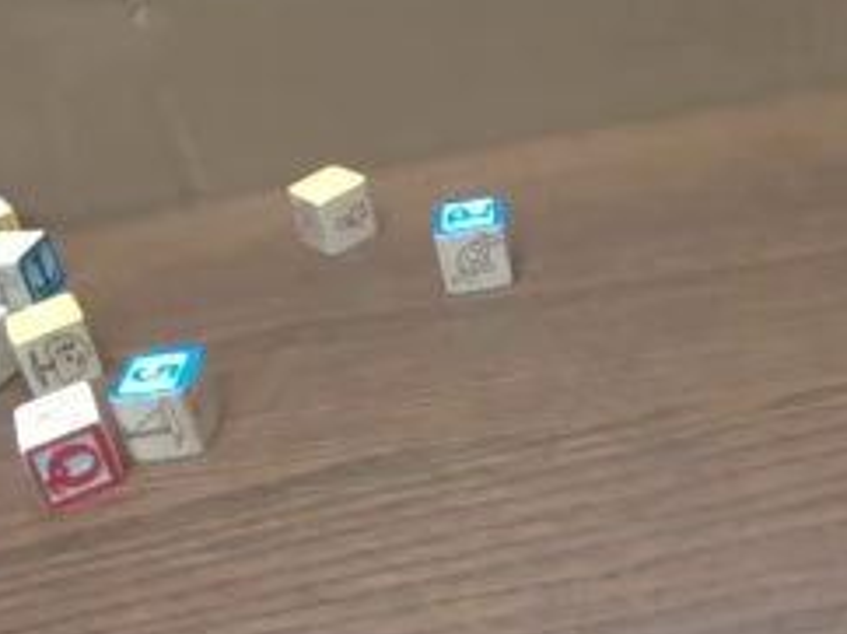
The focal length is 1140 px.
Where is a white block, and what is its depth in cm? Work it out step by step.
Pixel: (474, 218)
Opposite edges: (466, 201), (477, 288)
Size in the image = √((477 - 466)² + (288 - 201)²) = 88 px
Actual size ≈ 3.8 cm
Distance = focal length · actual size / size in the image = 1140 · 3.8 / 88 = 49.2 cm
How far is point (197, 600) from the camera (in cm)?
36.1
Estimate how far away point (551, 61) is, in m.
0.604
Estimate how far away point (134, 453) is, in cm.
43.1
